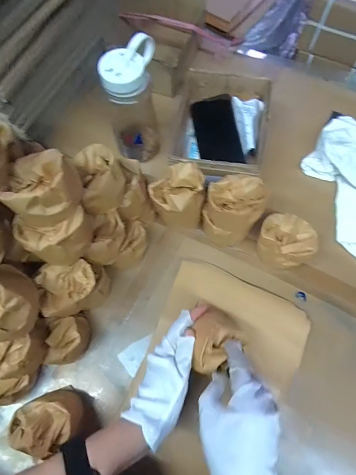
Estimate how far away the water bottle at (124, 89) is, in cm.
52.3
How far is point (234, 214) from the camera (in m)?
0.44
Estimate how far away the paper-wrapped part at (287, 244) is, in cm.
49.0
